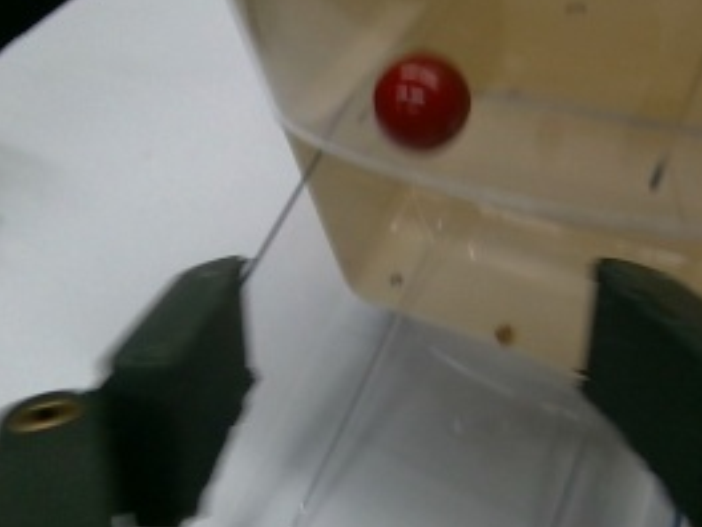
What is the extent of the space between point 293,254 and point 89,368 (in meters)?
0.105

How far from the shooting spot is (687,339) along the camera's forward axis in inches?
2.82

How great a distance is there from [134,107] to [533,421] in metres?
0.323

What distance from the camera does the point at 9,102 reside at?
0.439m

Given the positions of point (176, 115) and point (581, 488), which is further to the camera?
point (176, 115)

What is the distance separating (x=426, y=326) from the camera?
233 millimetres

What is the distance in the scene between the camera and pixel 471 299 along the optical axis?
21.4 cm

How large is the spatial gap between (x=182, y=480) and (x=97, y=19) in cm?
51.8

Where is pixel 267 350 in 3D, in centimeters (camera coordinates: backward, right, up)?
(-24.5, -3.5, -3.6)

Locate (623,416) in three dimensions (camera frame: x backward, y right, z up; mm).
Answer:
(-86, 42, -23)

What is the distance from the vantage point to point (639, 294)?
0.276 ft

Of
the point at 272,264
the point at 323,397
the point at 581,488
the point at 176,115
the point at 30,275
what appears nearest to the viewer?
the point at 581,488

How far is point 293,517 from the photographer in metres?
0.201

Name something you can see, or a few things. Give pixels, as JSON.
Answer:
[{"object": "clear panel", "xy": [551, 89]}]

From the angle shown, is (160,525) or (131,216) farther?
(131,216)

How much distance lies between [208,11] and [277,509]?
1.255ft

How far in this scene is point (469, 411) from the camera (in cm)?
20.8

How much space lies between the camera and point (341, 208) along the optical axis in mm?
213
